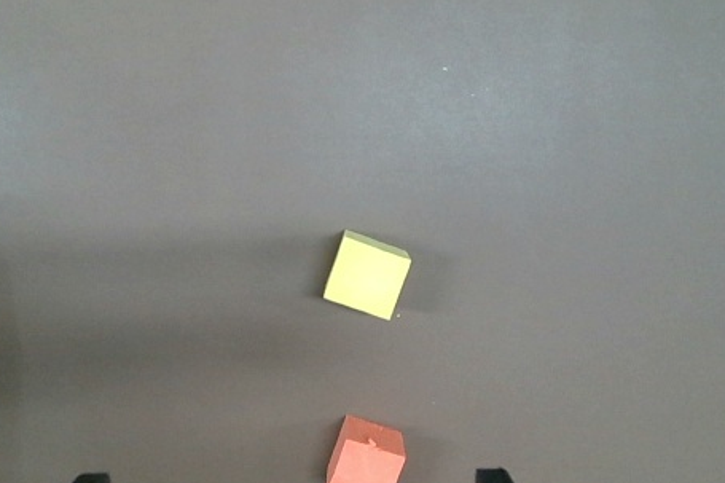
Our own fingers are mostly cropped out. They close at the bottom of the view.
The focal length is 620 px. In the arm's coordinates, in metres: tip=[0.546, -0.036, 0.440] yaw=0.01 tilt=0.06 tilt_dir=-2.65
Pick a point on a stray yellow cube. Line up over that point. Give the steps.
Stray yellow cube: at (370, 268)
Going straight down, the gripper lands at: (341, 260)
Offset right in the image ≈ 0.025 m
Offset up in the image ≈ -0.007 m
Image right, in the arm's axes = (cos(yaw), sin(yaw)) = (cos(0.01), sin(0.01)) = (1.000, 0.010)
Image up, in the arm's axes = (-sin(yaw), cos(yaw)) = (-0.010, 1.000)
Move = offset right × image right + offset up × image up = 0.025 × (1.000, 0.010) + (-0.007) × (-0.010, 1.000) = (0.025, -0.007) m
New position = tip + move = (0.546, -0.036) + (0.025, -0.007) = (0.571, -0.043) m
Distance to move = √(0.025² + (-0.007)²) = 0.026 m
Lined up before the move (within 0.02 m)? 0.026 ≥ 0.02, so no
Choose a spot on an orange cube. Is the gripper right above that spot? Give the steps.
Orange cube: at (367, 463)
Going straight down, the gripper lands at: (341, 260)
Offset right in the image ≈ 0.021 m
Offset up in the image ≈ -0.190 m
Image right, in the arm's axes = (cos(yaw), sin(yaw)) = (cos(0.01), sin(0.01)) = (1.000, 0.010)
Image up, in the arm's axes = (-sin(yaw), cos(yaw)) = (-0.010, 1.000)
Move = offset right × image right + offset up × image up = 0.021 × (1.000, 0.010) + (-0.190) × (-0.010, 1.000) = (0.023, -0.190) m
New position = tip + move = (0.546, -0.036) + (0.023, -0.190) = (0.569, -0.226) m
Distance to move = √(0.023² + (-0.190)²) = 0.191 m
Lined up (within 0.02 m)? 0.191 ≥ 0.02, so no
